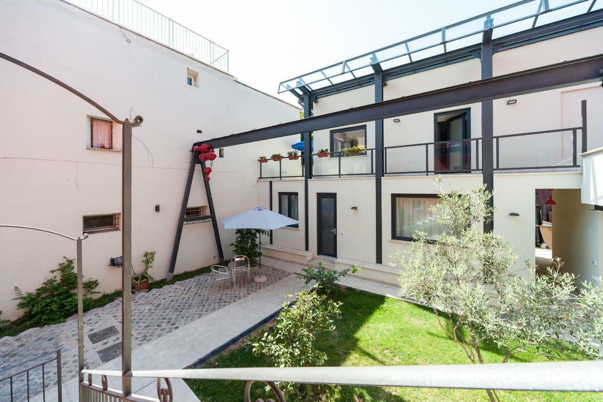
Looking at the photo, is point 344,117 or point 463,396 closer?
point 463,396

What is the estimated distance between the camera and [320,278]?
7.03m

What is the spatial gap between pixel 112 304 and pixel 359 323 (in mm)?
6745

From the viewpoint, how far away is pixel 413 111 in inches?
199

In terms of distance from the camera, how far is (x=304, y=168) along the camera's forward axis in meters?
11.4

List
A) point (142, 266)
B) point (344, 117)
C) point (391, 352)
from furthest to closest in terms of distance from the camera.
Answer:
point (142, 266) → point (344, 117) → point (391, 352)

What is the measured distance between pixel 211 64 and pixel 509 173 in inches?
450

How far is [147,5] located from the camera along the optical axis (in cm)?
860

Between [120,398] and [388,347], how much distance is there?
14.5ft

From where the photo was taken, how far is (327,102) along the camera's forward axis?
11.2 m

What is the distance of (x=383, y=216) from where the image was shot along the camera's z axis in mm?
8539

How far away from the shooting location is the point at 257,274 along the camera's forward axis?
8.98 meters

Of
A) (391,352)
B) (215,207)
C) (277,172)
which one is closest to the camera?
(391,352)

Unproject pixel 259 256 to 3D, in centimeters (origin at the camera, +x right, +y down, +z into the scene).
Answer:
(-155, 204, 913)

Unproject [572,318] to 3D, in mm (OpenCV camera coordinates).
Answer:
(2804, 1215, 2551)

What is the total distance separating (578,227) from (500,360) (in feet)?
16.5

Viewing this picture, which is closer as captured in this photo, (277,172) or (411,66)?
(411,66)

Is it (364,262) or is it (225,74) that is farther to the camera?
(225,74)

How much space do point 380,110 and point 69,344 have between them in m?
8.20

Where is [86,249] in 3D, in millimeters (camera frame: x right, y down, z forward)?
(-6111, 1379, 6996)

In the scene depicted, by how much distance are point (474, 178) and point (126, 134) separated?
8032 mm

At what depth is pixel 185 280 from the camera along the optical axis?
8586 millimetres

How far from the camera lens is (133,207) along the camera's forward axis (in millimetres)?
7875
